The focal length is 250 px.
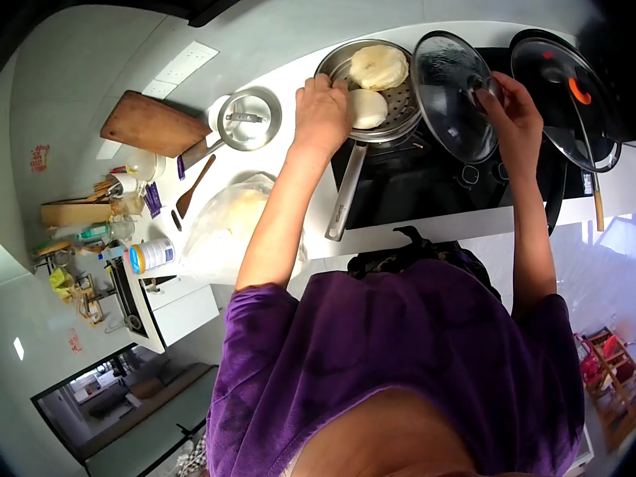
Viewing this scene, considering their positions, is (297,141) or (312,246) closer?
(297,141)

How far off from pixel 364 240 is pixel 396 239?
0.121m

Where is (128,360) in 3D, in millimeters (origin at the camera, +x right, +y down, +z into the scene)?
(-4394, 2775, 3844)

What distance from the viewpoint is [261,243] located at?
0.303 meters

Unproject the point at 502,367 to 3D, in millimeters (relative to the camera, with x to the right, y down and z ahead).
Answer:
(165, 111, 146)

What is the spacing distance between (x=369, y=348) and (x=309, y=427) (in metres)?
0.092

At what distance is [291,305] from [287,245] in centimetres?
7.8

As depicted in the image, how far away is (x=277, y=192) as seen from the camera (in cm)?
29.4

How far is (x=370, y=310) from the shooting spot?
9.84 inches

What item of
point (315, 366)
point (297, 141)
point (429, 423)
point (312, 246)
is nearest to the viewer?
point (429, 423)

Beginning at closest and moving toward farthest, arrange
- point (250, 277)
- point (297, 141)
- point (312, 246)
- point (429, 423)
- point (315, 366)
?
point (429, 423)
point (315, 366)
point (297, 141)
point (250, 277)
point (312, 246)

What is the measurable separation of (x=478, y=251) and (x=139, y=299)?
212.3cm

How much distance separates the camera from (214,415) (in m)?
0.169

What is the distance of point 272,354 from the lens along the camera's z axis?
223 millimetres

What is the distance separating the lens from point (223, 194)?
1.959ft

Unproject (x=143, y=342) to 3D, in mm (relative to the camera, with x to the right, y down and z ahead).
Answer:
(-1310, 763, 1361)

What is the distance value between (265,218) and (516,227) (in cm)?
35.3

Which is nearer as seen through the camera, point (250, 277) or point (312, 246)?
point (250, 277)

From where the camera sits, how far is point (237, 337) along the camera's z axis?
0.247 m

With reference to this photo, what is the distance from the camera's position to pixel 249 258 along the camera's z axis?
31.4 cm

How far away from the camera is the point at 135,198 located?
1013mm

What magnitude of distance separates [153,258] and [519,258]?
1.131 meters

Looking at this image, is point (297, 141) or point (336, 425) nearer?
point (336, 425)
